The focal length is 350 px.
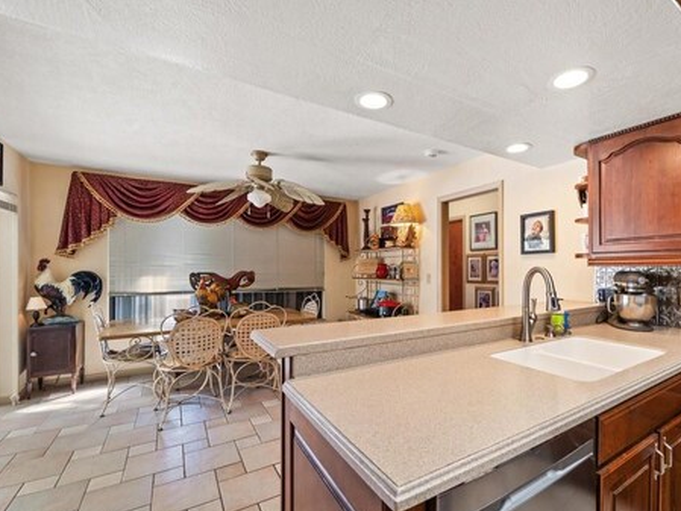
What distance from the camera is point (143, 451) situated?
2608 mm

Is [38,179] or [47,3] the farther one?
[38,179]

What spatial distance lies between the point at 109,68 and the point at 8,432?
2.78 m

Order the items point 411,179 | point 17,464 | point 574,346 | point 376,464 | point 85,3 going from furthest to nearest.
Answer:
point 411,179, point 17,464, point 574,346, point 85,3, point 376,464

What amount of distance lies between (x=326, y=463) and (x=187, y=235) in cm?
433

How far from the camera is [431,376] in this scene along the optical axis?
3.66ft

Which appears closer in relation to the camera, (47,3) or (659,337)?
(47,3)

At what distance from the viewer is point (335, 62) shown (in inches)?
53.7

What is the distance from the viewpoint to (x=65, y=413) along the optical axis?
133 inches

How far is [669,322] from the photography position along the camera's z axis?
182 cm

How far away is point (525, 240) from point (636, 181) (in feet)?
3.63

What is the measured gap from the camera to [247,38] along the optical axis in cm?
127

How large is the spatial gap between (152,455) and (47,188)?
3.22 m

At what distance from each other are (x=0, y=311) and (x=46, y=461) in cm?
179

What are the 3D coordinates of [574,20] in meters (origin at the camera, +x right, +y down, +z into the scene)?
(0.75, -0.74, 1.01)

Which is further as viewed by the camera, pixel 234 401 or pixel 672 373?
pixel 234 401

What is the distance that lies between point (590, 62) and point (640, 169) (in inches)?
34.4

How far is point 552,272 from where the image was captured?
100 inches

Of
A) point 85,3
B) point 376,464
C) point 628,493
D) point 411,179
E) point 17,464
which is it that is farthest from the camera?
point 411,179

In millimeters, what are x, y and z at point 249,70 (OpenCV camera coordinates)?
(-332, -722, 1459)

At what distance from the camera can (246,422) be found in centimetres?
299

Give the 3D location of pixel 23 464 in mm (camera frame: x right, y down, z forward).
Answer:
(-1949, 1334, 2528)

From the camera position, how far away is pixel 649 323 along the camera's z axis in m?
1.81
